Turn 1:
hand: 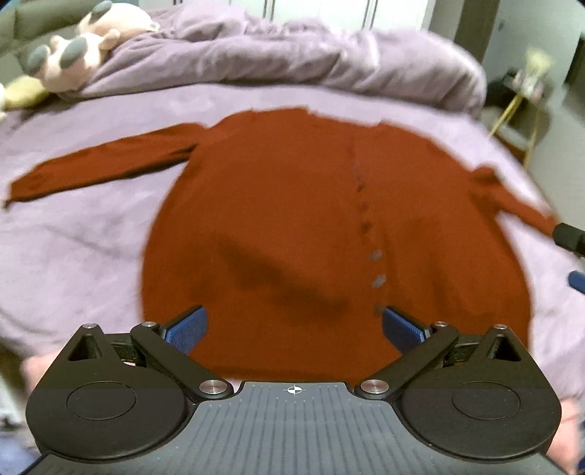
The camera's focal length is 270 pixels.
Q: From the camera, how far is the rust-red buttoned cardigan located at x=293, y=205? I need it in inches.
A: Estimated at 12 in.
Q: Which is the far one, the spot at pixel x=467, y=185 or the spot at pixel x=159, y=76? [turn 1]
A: The spot at pixel x=159, y=76 is further.
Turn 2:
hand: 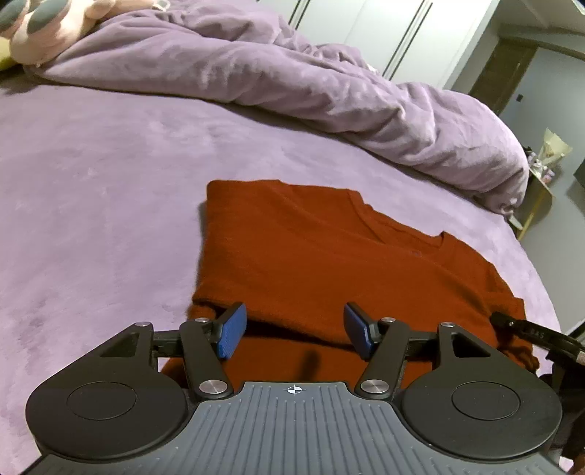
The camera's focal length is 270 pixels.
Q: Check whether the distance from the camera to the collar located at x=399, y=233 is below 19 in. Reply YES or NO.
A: YES
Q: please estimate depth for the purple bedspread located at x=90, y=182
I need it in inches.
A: 9 in or so.
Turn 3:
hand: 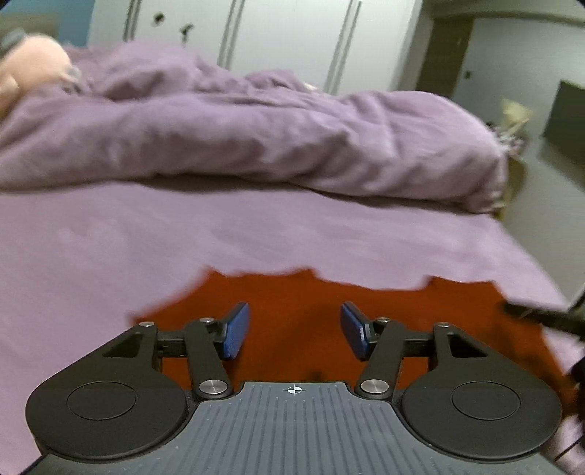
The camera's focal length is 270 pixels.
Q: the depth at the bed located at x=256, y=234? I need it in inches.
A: I'd estimate 13 in.
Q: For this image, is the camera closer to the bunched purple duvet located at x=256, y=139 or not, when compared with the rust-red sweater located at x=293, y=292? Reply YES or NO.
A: NO
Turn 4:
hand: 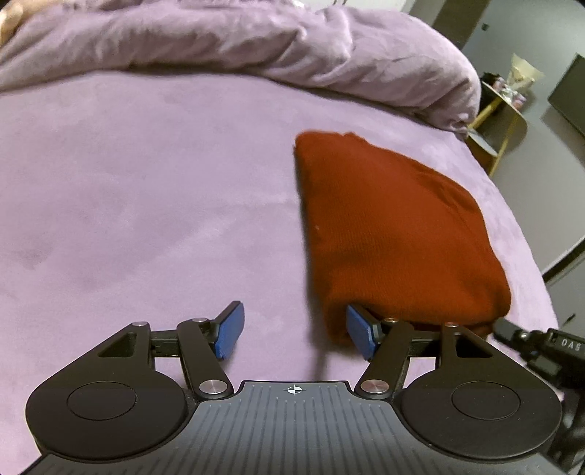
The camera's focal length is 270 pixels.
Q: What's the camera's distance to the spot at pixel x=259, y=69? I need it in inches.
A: 18 in from the camera.
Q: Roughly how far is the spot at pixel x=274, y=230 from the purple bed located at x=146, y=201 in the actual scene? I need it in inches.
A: The distance is about 5 in.
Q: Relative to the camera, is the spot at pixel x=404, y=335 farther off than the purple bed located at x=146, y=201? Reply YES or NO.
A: NO
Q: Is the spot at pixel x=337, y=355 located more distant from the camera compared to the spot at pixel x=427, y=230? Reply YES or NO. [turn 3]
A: NO
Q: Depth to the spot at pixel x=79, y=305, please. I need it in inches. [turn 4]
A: I'd say 6 in.
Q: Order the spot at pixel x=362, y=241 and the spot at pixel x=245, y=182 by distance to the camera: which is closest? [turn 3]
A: The spot at pixel x=362, y=241 sits closer.
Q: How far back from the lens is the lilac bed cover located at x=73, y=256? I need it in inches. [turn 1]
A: Estimated at 10 in.
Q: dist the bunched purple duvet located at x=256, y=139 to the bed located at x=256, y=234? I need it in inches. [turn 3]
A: I get 6 in.
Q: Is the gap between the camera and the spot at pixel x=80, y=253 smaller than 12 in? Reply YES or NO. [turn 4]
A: YES
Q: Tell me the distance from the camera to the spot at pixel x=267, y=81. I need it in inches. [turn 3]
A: It's roughly 28 in from the lens.
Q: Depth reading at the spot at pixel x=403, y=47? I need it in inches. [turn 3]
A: The spot at pixel x=403, y=47 sits about 61 in away.
